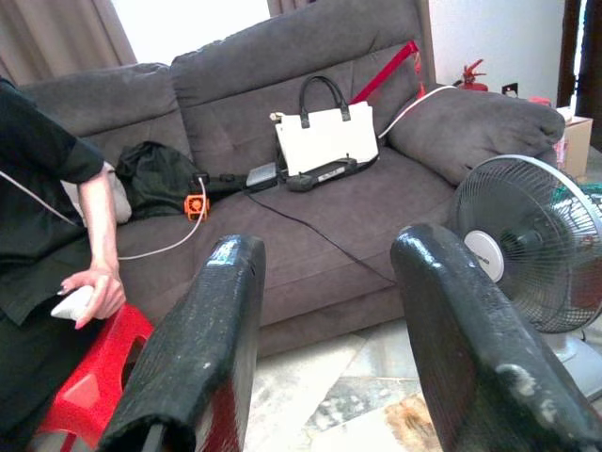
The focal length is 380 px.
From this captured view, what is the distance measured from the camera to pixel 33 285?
0.649m

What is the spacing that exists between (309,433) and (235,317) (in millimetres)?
978

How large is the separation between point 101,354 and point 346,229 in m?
0.565

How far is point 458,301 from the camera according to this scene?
66 mm

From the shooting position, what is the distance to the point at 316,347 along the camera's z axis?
114.0 cm

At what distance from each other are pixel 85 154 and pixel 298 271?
51.4 centimetres

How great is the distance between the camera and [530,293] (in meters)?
0.678

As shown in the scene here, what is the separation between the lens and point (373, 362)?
104.3 cm

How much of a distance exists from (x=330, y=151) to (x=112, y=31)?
101.3 cm

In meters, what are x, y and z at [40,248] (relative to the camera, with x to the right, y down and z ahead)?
(-0.471, 0.043, 0.685)

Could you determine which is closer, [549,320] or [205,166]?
[549,320]

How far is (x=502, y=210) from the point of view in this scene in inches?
26.58

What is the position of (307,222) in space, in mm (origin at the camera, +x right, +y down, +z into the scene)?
(11, -4, 929)

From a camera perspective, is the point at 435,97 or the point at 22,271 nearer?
the point at 22,271

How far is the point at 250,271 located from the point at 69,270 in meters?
0.755

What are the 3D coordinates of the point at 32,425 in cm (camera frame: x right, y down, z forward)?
(-41.0, 30.5, 57.9)

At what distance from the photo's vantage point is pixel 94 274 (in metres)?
0.679

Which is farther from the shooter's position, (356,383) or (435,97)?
(435,97)

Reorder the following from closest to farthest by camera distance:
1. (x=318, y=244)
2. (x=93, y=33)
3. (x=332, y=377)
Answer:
(x=318, y=244) < (x=332, y=377) < (x=93, y=33)

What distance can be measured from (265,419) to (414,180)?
717 millimetres

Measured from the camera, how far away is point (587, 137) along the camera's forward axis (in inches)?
43.35

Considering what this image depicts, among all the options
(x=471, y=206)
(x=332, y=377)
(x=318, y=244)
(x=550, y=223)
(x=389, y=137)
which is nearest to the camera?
(x=550, y=223)

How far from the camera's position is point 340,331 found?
1036 millimetres
